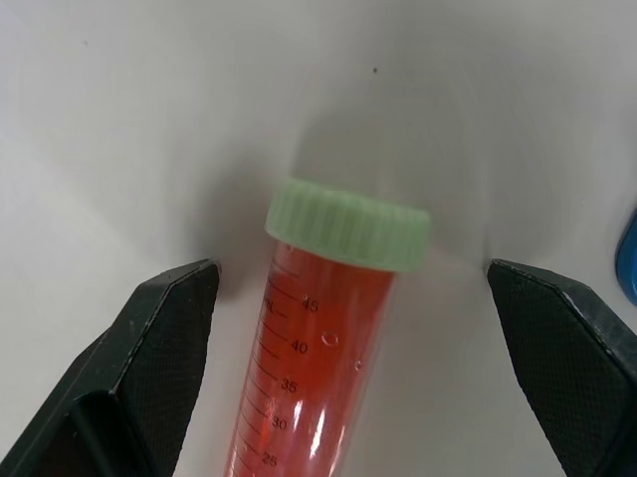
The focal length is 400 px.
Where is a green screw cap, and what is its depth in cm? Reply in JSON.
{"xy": [352, 229], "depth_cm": 7.9}
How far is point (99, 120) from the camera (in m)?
0.10
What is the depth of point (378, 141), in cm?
9.7
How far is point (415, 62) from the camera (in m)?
0.09
